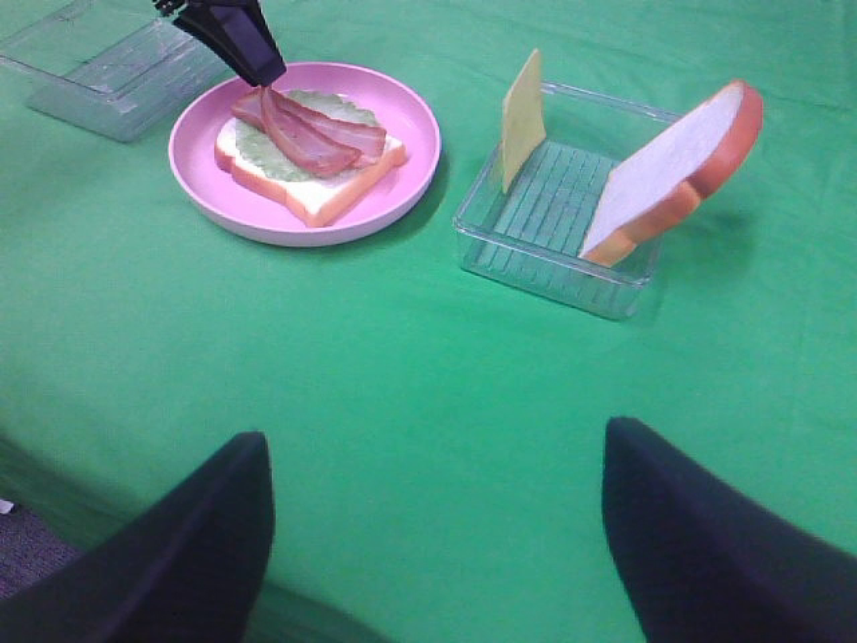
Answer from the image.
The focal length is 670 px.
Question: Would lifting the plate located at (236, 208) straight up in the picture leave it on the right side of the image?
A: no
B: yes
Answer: A: no

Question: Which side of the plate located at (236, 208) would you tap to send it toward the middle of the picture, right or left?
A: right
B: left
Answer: B: left

